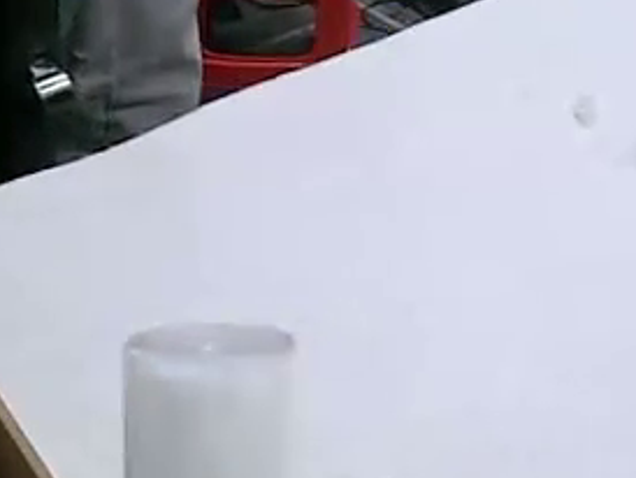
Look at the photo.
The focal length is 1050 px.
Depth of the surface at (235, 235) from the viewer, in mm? roughly 402 millimeters
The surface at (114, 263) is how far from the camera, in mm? roughly 384 millimeters
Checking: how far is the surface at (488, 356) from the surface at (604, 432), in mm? roughly 46 millimeters
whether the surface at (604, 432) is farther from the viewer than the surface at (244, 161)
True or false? false
